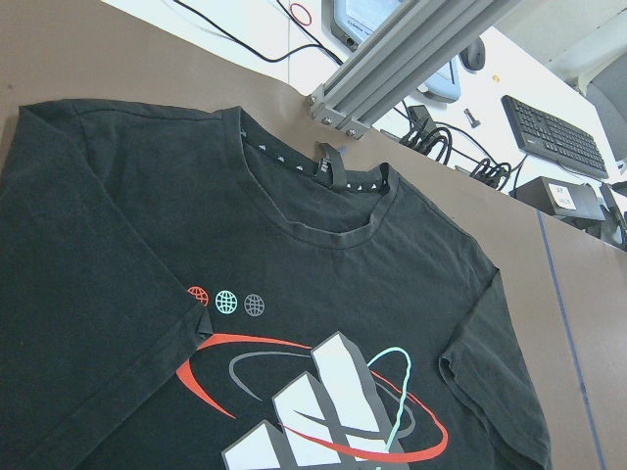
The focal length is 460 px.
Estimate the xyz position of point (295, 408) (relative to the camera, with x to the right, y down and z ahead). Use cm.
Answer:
(-1.4, 12.8, 34.1)

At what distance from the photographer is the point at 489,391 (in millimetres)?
450

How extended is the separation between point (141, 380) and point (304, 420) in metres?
0.126

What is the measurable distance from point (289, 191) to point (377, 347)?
0.162 meters

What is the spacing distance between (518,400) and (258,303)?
0.296 m

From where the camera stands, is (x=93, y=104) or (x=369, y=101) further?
(x=369, y=101)

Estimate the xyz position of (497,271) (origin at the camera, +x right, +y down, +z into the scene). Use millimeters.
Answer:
(226, 42, 562)

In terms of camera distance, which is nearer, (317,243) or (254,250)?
(254,250)

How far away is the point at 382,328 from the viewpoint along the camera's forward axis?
0.420m

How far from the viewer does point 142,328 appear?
0.964 feet

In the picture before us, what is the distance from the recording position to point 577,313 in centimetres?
65.9

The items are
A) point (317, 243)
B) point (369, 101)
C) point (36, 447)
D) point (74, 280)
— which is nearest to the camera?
point (36, 447)

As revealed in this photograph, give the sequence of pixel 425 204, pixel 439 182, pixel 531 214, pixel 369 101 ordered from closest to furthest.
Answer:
pixel 369 101, pixel 425 204, pixel 439 182, pixel 531 214

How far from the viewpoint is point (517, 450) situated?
1.428 ft

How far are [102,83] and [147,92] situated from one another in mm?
34

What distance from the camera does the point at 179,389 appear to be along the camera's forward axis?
297 mm

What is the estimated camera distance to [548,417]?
0.521 m

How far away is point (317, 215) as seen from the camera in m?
0.429

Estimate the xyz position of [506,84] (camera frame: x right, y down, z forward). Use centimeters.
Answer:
(47.8, -38.0, 112.8)

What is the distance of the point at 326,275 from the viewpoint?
40.6 centimetres

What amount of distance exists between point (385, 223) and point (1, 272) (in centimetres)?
33.7

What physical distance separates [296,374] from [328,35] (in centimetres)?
59.4
